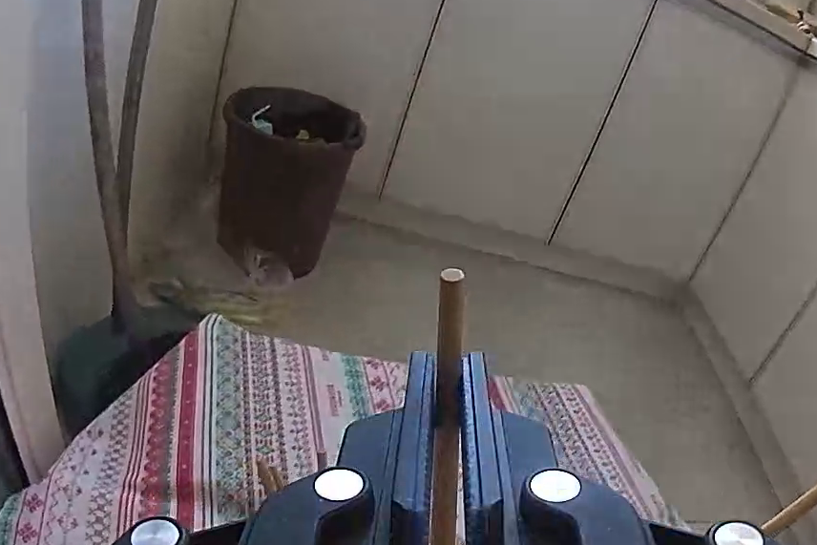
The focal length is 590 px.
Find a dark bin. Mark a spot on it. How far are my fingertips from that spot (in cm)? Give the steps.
Where the fingertips would meet: pixel (450, 381), depth ~ 13.1 cm
Dark bin: pixel (284, 183), depth ~ 94.1 cm
Ahead = object depth - fingertip depth = 94.1 - 13.1 = 81.0 cm
Right of the fingertips ~ -27.3 cm
Down from the fingertips ~ -10.7 cm
Distance = sqrt(ahead**2 + right**2 + down**2) = sqrt(81.0**2 + (-27.3)**2 + (-10.7)**2) = 86.1 cm
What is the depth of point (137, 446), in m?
0.425
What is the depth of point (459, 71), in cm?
114.0
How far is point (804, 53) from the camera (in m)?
1.118
